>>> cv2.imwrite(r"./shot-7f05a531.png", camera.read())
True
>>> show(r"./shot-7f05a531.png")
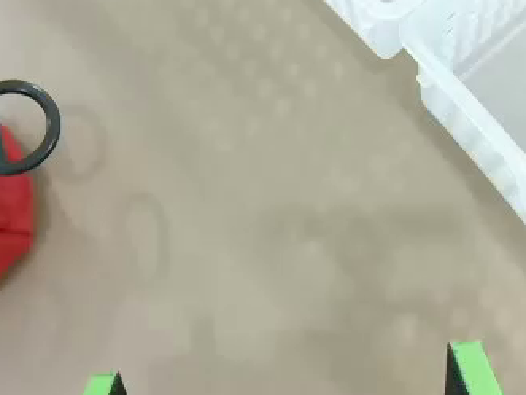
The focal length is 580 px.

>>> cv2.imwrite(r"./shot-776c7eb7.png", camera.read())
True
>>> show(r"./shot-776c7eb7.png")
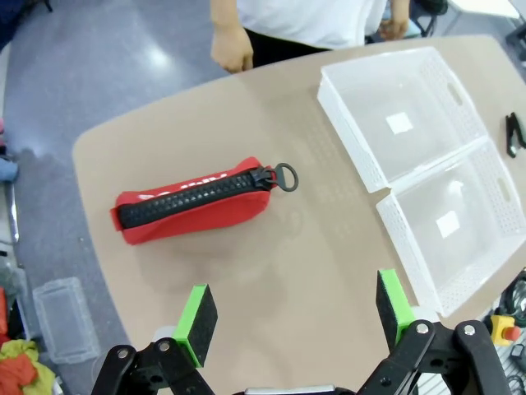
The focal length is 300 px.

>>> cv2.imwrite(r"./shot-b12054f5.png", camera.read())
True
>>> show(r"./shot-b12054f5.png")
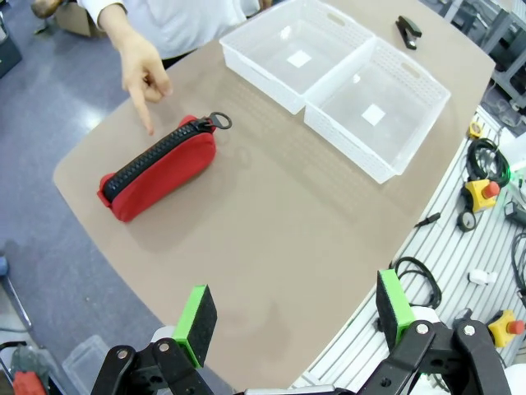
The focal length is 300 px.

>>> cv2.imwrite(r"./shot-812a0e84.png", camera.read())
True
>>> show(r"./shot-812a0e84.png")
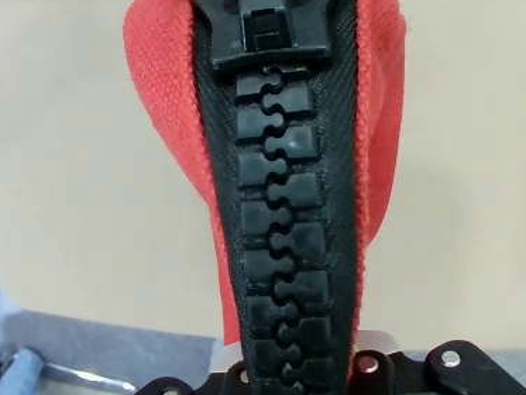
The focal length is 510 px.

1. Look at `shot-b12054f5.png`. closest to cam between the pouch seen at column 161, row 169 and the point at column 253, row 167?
I'd say the pouch seen at column 161, row 169.
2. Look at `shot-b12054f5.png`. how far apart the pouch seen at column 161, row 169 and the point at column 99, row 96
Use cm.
Best guess: 162 cm.
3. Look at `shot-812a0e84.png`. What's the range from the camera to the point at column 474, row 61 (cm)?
About 37 cm.
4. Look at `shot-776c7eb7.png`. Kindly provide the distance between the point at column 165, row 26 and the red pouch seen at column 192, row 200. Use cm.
176 cm
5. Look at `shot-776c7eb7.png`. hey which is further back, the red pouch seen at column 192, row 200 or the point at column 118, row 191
The more distant is the point at column 118, row 191.
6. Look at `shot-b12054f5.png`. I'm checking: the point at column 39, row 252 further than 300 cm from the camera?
no
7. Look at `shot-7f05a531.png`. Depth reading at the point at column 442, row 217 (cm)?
24 cm, roughly.
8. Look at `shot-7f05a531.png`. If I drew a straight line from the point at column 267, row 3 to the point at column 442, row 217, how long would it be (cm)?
Just about 13 cm.
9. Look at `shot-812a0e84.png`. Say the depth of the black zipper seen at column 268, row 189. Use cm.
The depth is 8 cm.
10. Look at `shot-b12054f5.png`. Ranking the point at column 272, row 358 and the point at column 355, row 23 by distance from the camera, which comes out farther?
Probably the point at column 355, row 23.
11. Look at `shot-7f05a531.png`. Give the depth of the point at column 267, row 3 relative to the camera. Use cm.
Depth: 26 cm.
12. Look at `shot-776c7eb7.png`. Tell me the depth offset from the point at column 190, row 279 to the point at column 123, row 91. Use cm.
by 105 cm
